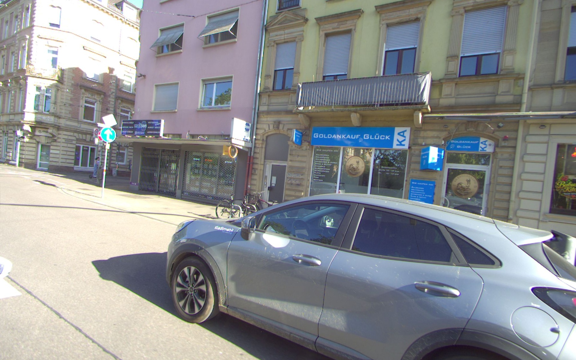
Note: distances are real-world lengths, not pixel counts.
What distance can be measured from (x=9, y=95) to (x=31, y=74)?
7.12 meters

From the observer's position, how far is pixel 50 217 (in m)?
7.37

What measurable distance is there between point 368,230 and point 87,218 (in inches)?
330

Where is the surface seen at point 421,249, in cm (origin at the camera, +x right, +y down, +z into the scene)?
(143, 64, 321)

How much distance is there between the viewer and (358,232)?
2675 millimetres

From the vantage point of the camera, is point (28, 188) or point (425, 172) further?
point (28, 188)

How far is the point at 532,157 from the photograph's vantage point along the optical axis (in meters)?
8.31

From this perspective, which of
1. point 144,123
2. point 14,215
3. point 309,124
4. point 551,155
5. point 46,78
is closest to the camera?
point 14,215

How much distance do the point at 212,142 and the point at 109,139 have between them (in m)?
4.13

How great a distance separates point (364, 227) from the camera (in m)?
2.39

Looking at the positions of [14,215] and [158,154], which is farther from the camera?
[158,154]

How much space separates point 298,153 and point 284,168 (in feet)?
3.50

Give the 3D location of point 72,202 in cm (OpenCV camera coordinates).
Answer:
(-781, 50, 1068)

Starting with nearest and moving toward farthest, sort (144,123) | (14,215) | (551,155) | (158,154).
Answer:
(14,215) → (551,155) → (144,123) → (158,154)

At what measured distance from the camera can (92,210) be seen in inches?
374

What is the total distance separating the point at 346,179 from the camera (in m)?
13.3

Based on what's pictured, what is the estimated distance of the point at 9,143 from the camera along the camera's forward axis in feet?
92.4

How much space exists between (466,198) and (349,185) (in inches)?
188

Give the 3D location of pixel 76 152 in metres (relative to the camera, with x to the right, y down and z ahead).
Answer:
(-20.32, -3.23, 28.30)

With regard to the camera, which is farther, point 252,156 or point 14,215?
point 252,156

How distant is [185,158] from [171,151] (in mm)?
1495

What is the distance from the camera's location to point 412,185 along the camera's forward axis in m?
9.88

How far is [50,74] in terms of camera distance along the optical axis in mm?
25583
